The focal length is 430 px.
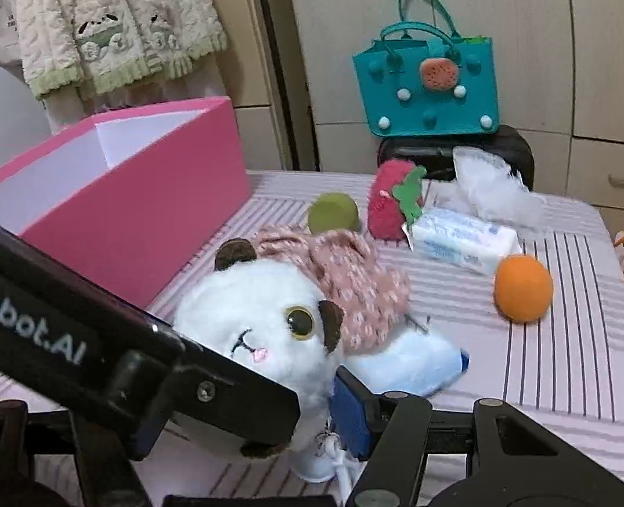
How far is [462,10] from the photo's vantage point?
86.4 centimetres

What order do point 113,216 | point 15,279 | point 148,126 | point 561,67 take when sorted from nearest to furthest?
1. point 15,279
2. point 113,216
3. point 148,126
4. point 561,67

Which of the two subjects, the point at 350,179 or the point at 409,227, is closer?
the point at 409,227

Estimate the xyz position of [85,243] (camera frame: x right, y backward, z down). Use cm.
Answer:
(-14.2, -24.6, -0.8)

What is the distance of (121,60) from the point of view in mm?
892

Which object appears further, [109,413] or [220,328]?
[220,328]

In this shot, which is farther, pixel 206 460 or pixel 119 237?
pixel 119 237

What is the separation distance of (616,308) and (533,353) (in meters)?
0.090

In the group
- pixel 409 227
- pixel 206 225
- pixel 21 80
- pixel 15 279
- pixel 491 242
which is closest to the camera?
pixel 15 279

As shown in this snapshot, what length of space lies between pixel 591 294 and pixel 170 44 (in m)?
1.111

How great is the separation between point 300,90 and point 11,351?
1328 millimetres

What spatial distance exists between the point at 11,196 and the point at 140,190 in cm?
20.0

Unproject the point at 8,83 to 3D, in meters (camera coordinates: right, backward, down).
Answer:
(-1.039, -1.165, -0.630)

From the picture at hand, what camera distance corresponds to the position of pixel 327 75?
1.056 meters

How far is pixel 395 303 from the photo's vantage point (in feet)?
0.732

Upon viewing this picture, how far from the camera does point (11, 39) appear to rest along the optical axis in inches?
41.44

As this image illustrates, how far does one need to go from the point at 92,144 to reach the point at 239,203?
21.2 cm

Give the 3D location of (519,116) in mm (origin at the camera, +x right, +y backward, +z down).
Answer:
(529, -962, -343)

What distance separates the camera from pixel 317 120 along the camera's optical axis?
113.7 centimetres

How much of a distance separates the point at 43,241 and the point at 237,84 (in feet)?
3.869

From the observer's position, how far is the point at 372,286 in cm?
22.6

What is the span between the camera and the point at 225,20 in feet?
3.774

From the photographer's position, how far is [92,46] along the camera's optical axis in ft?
2.741
